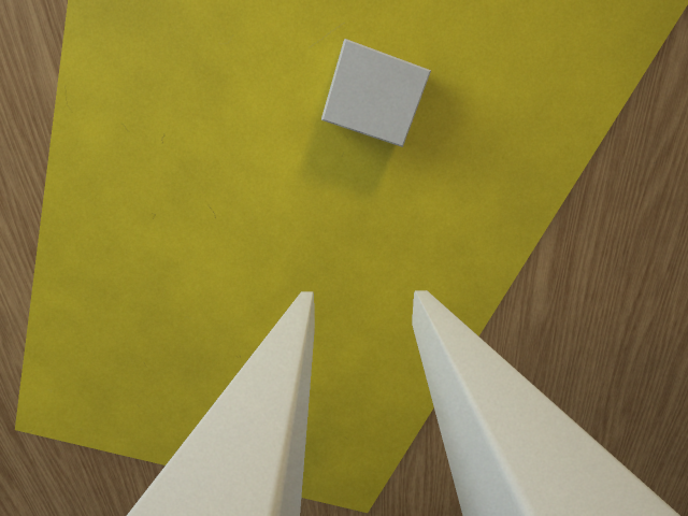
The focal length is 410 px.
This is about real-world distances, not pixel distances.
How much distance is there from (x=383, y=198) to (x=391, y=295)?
0.060m

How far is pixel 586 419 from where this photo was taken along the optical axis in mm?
297

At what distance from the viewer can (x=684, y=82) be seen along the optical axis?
0.206 meters

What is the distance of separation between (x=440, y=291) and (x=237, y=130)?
0.146 metres

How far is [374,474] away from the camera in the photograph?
309mm

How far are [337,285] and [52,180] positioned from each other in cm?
16.0

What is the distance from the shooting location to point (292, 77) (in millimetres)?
197

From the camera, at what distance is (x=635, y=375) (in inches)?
11.09

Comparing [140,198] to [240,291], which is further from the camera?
[240,291]

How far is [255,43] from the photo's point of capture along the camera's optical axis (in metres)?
0.191

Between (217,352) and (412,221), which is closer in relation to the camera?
(412,221)

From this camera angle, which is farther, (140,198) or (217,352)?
(217,352)

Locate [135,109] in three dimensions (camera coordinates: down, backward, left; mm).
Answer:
(-73, -200, 101)

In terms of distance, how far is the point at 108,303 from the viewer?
0.242 m

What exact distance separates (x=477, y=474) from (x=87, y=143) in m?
0.222

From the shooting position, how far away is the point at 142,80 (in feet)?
0.640

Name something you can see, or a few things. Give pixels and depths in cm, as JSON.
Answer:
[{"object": "block", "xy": [374, 92], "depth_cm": 18.4}]

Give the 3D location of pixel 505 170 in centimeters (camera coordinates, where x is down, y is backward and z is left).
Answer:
(-4.7, -21.9, -8.7)
